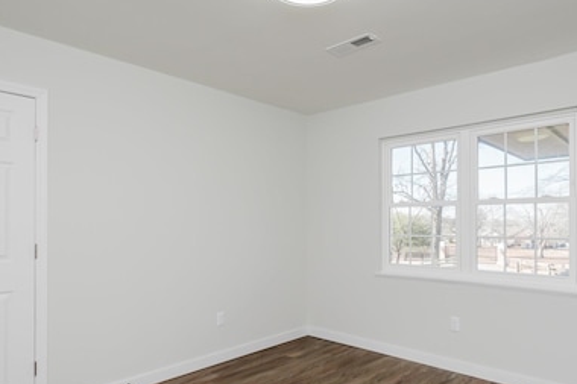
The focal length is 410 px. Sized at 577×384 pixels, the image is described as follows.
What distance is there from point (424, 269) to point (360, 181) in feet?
3.80

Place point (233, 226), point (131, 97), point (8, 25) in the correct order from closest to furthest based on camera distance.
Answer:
point (8, 25), point (131, 97), point (233, 226)

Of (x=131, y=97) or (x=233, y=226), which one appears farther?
(x=233, y=226)

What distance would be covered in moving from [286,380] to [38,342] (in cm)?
191

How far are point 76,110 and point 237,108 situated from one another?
155 cm

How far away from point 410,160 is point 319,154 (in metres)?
1.11

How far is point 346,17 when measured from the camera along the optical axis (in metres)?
2.68

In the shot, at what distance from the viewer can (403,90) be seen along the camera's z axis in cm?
409

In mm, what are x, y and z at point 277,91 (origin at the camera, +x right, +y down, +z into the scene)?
(-101, -949, 4171)

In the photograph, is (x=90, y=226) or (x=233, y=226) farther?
(x=233, y=226)

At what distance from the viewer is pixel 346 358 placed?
3.92 m

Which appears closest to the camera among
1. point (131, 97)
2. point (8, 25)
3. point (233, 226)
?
point (8, 25)

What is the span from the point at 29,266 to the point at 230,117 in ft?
7.24

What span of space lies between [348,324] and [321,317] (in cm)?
40

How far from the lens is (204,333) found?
3810mm

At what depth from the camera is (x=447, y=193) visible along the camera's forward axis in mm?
3954

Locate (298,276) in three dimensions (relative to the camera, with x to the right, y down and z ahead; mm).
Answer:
(124, 1023, 4800)

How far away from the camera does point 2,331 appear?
8.94 ft

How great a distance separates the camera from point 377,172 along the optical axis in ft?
14.4

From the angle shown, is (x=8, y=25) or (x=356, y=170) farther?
(x=356, y=170)

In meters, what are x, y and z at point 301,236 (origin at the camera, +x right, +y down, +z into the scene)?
(0.16, 0.55, 4.90)

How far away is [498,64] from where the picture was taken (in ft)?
11.2

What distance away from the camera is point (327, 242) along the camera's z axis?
474 cm
